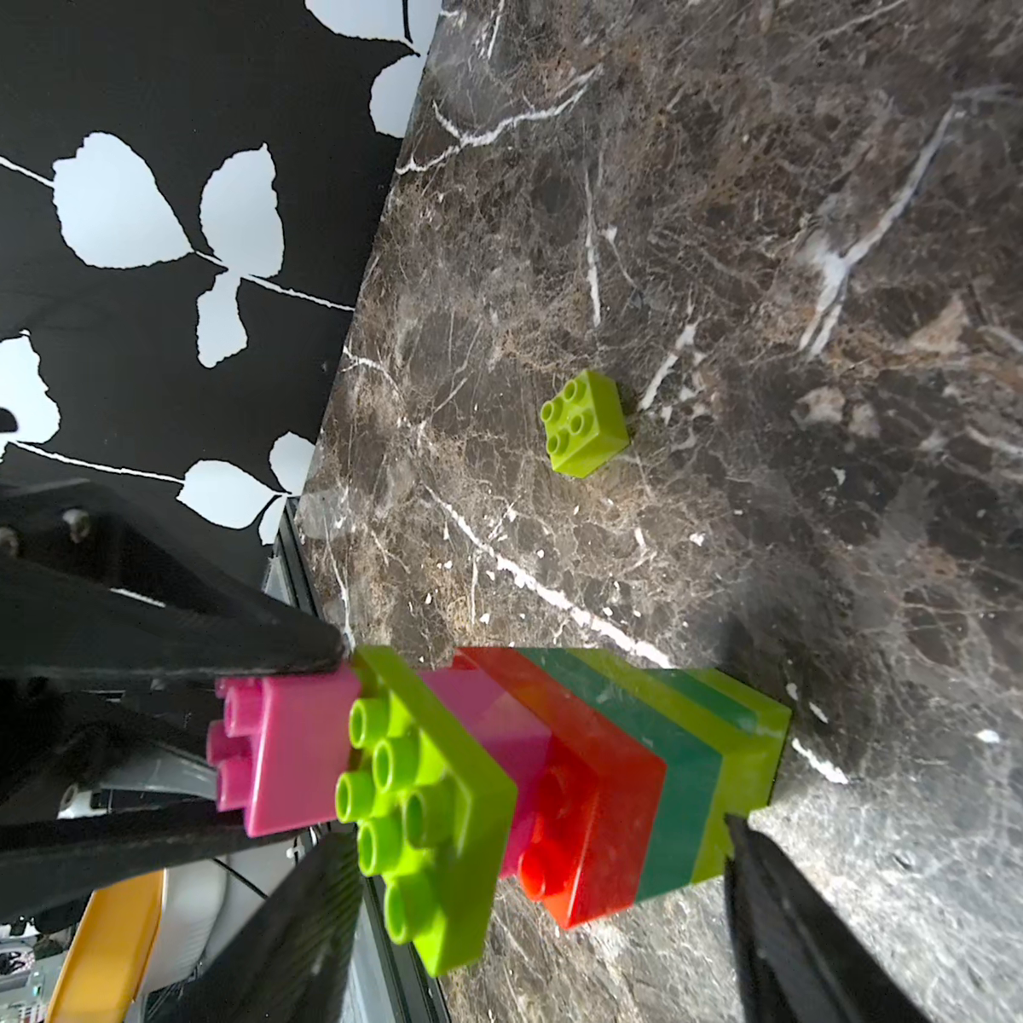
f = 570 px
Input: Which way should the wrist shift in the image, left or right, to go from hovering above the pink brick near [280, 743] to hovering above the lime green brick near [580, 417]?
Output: right
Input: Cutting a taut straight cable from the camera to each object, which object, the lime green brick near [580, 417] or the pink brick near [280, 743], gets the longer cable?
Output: the lime green brick
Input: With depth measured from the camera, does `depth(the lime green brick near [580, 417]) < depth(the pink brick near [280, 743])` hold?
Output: no
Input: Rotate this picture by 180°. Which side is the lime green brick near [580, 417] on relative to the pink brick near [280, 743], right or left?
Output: left
